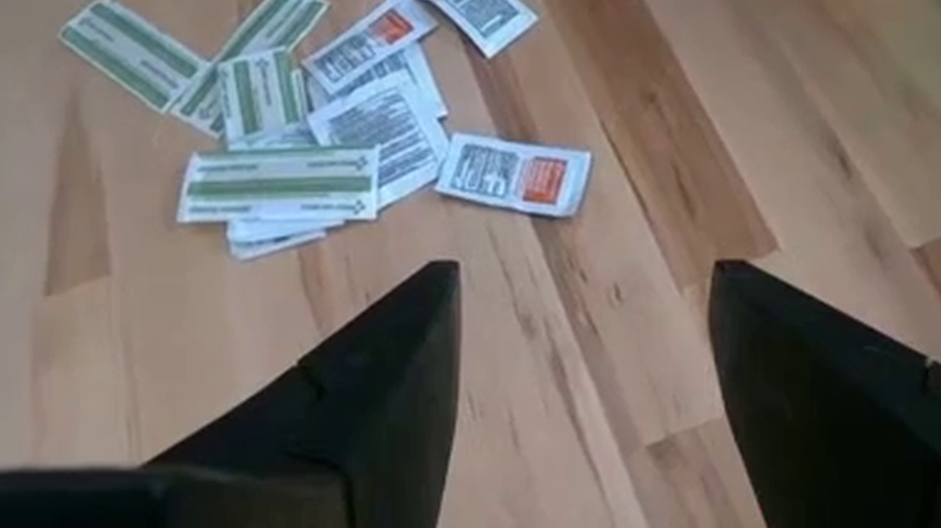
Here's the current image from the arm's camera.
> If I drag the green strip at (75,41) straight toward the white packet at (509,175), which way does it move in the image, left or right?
Right.
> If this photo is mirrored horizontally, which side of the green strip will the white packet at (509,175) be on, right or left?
Left.
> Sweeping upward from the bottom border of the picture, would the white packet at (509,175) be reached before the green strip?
Yes.
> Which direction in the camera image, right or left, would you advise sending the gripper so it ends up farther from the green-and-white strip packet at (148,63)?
Right.
